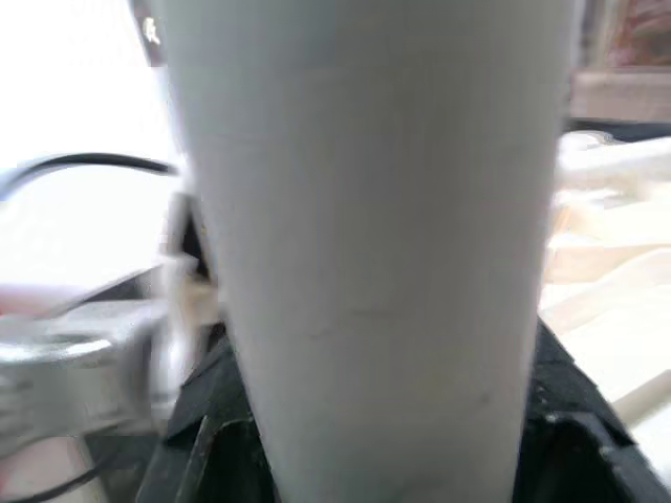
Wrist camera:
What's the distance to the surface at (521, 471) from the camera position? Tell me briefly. The surface at (521, 471) sits 0.061 m from the camera.
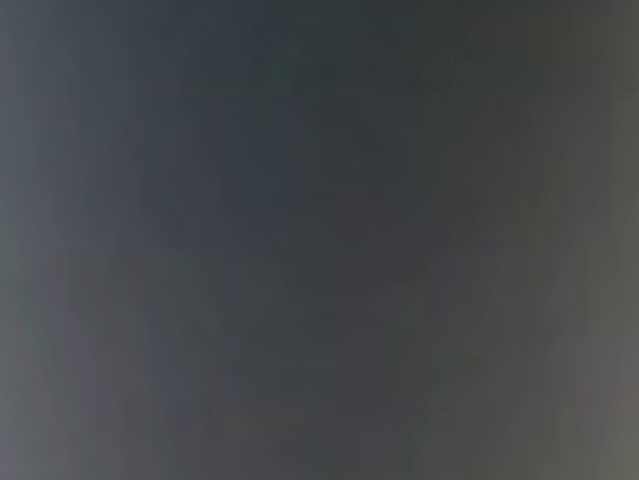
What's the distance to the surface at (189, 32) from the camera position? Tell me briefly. The surface at (189, 32) sits 0.046 m from the camera.
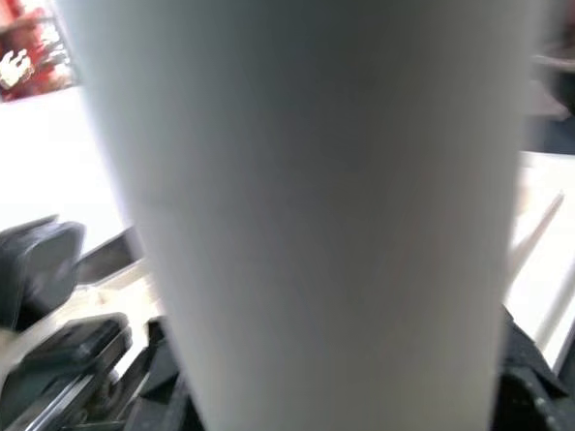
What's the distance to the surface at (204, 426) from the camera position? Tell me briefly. The surface at (204, 426) sits 0.065 m from the camera.
